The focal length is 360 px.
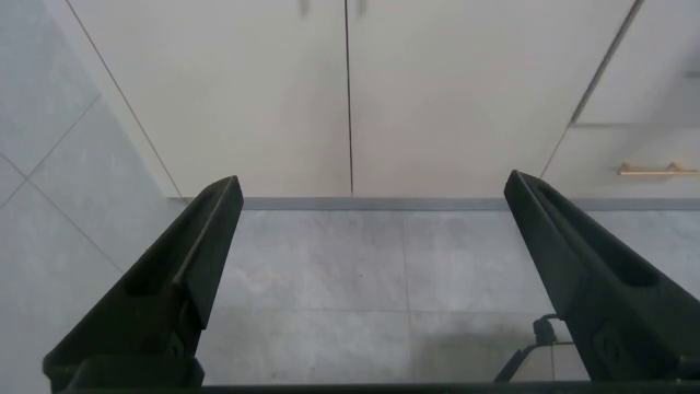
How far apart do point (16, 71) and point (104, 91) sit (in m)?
0.162

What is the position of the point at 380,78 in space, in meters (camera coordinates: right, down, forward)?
(0.052, -0.219, 0.623)

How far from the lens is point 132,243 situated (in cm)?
75.8

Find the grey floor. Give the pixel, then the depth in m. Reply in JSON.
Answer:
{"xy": [361, 286], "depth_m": 0.865}

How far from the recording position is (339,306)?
2.731ft

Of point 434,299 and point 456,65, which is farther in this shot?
point 434,299

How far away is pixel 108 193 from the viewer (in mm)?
682

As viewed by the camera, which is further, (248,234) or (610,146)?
(248,234)

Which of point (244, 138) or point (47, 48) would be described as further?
point (244, 138)

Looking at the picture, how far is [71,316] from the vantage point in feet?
1.940

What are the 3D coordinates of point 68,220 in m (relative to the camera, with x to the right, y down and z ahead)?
(-0.474, 0.030, 0.584)

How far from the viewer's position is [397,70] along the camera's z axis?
0.611m

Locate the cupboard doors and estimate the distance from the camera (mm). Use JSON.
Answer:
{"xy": [273, 89], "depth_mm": 644}

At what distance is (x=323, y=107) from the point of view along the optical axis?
675mm

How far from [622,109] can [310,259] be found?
0.746m

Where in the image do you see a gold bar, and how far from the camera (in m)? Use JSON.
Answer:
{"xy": [660, 170], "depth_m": 0.783}

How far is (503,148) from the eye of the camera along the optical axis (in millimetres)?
745

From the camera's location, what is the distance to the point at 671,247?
900mm

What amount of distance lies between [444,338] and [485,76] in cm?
54.5

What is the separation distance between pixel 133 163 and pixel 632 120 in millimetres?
1028
